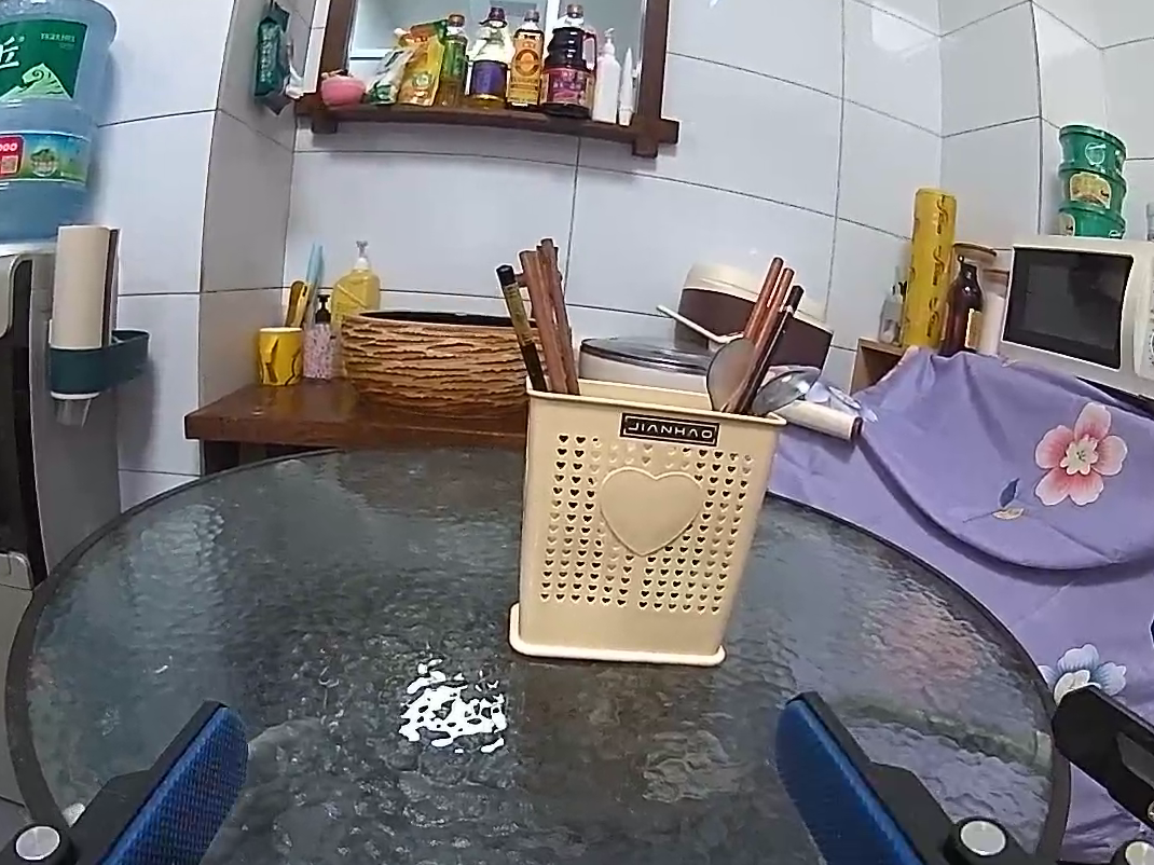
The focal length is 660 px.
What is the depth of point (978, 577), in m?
0.713
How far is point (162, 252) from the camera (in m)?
0.883
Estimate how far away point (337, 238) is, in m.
1.262
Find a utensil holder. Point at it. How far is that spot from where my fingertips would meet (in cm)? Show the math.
Where the fingertips would meet: at (511, 684), depth ≈ 13.1 cm
Utensil holder: at (643, 484), depth ≈ 34.9 cm
Ahead = object depth − fingertip depth = 34.9 − 13.1 = 21.8 cm
Right of the fingertips ≈ 7.0 cm
Down from the fingertips ≈ -4.9 cm
Total distance = √(ahead² + right² + down²) = √(21.8² + 7.0² + (-4.9)²) = 23.4 cm
